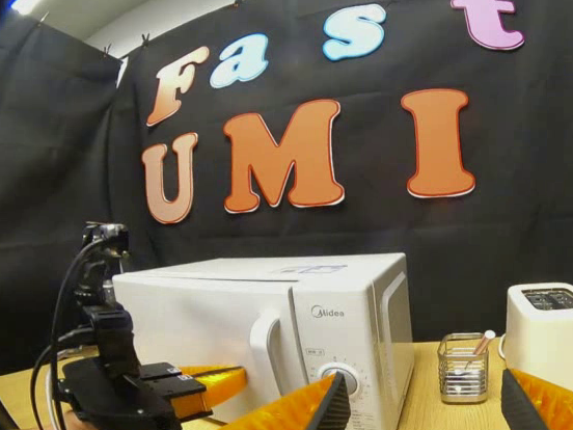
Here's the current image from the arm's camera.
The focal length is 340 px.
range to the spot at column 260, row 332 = 31.5 cm
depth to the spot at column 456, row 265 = 64.4 cm
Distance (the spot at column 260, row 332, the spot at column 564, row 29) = 105.7 cm
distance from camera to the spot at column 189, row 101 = 102.9 cm
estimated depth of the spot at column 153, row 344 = 44.3 cm
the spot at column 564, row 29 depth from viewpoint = 52.9 cm
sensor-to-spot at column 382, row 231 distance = 72.3 cm
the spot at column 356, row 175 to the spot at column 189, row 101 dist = 66.7 cm
